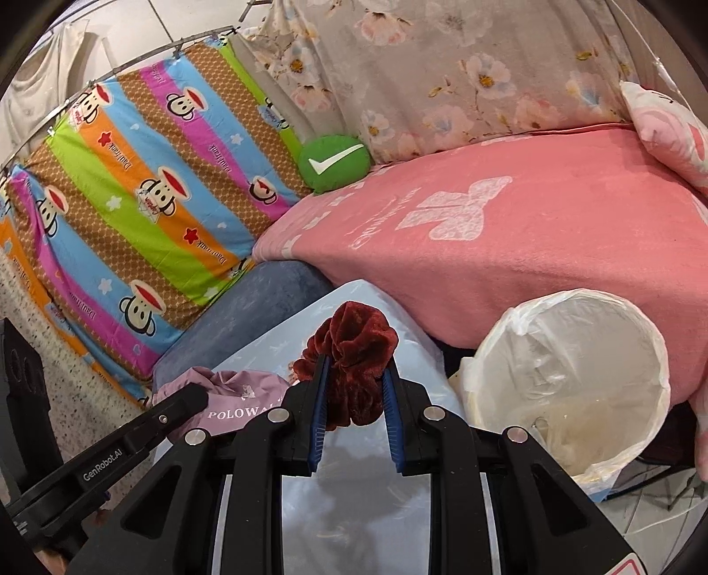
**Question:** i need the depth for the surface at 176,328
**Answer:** 95.2cm

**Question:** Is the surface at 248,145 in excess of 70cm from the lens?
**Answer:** yes

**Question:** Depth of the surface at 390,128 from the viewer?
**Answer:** 101.7cm

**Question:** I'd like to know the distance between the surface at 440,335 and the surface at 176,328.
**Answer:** 99.7cm

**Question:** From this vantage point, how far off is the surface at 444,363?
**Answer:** 60.1cm

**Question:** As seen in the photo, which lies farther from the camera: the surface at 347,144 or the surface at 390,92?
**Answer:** the surface at 347,144

